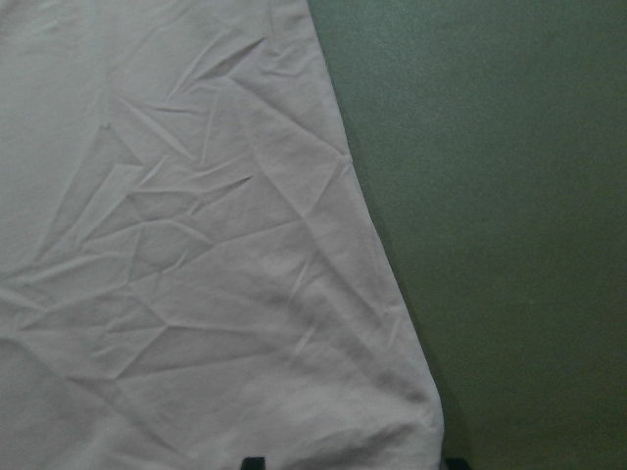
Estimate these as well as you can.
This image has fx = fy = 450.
Operator: Give me the direct distance from the point at 34,413 to the cloth @ 175,246.
1: 9.6 cm
2: 17.4 cm
Robot: 1
Operator: What's the range from the camera to the cloth @ 175,246?
1: 35.8 cm
2: 21.2 cm
Robot: 2
Operator: Identify the one closer to the camera: the point at 38,54 or the point at 548,393.
1: the point at 548,393
2: the point at 38,54
Robot: 1
Operator: between the point at 34,413 and the point at 120,57 which is further from camera
1: the point at 34,413
2: the point at 120,57
Robot: 2
Operator: how far away is the point at 312,161 from the camera in this shot
1: 79.7 cm
2: 41.3 cm
3: 21.4 cm
Robot: 3
Operator: What's the range from the camera to the point at 585,208?
1: 19.5 cm
2: 10.2 cm
3: 5.4 cm
Robot: 1
